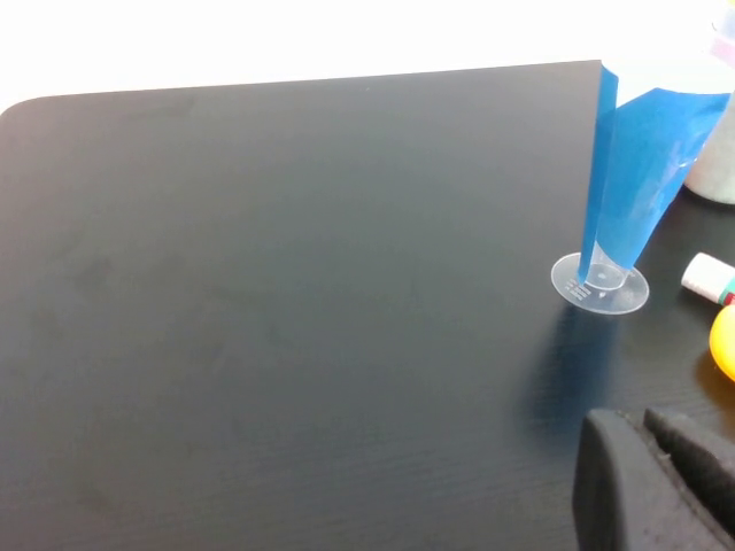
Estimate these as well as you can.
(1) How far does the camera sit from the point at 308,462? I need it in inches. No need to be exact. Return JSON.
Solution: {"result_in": 11}
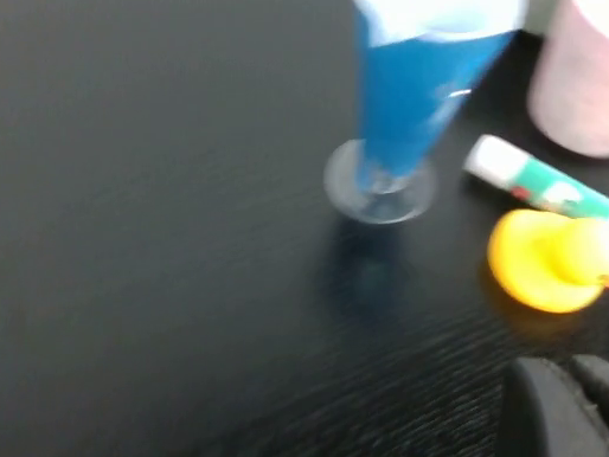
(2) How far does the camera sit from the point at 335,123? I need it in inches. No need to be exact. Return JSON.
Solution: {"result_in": 15}
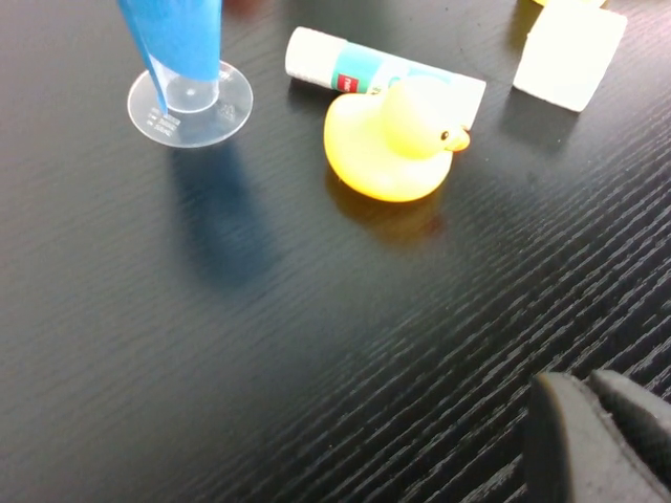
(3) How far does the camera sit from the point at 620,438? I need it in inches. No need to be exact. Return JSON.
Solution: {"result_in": 4}
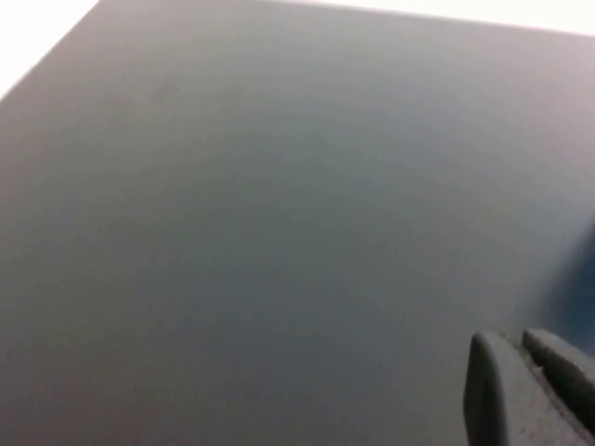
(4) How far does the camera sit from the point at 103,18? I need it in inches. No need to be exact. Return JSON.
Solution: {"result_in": 18}
